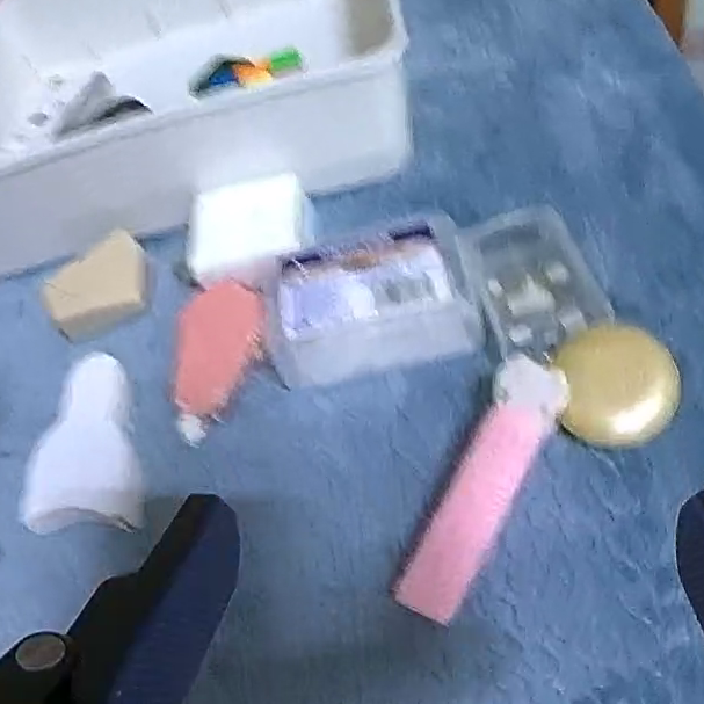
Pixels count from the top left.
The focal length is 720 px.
Mirror the photo across its vertical centre line. From the pink bar, which way is the gold disc now, left or right?
Answer: Left.
From the viewpoint of someone looking back toward the camera, is the white block at <248, 213> left of the gold disc?
Answer: No.
Sweeping a sheet leftward across the whole view, which ends up covered first: the beige wedge or the white block at <248, 213>?
Answer: The white block.
